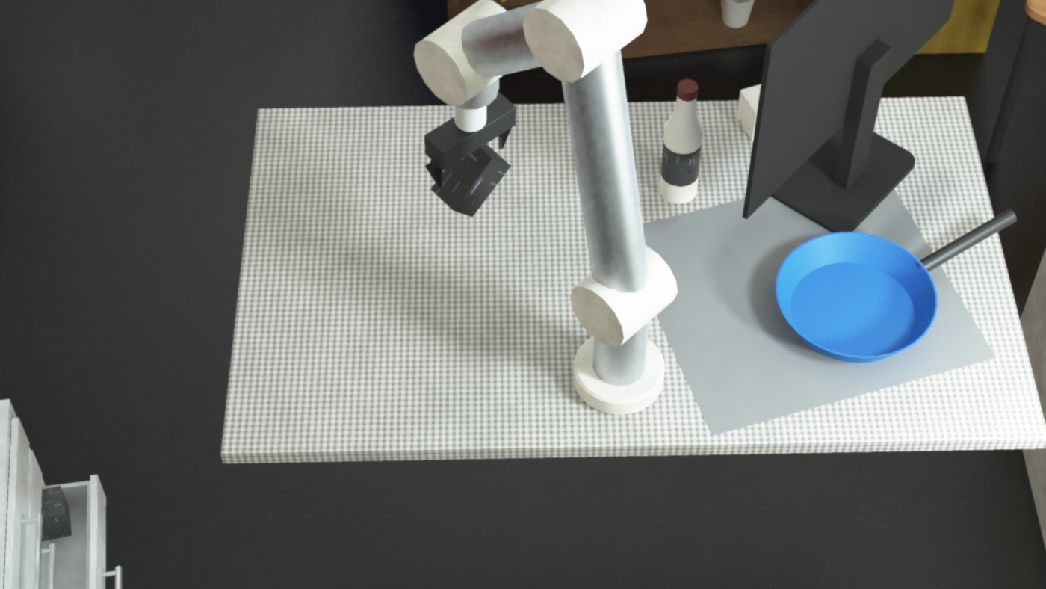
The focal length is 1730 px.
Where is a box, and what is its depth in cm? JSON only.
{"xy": [471, 180], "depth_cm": 247.6}
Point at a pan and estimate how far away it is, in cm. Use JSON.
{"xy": [866, 291], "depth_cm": 263.5}
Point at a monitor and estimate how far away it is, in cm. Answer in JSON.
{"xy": [828, 93], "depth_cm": 253.9}
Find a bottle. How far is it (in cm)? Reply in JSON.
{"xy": [681, 147], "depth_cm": 265.3}
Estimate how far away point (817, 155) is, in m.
2.803
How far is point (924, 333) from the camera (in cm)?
253.3
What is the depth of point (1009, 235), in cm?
374.7
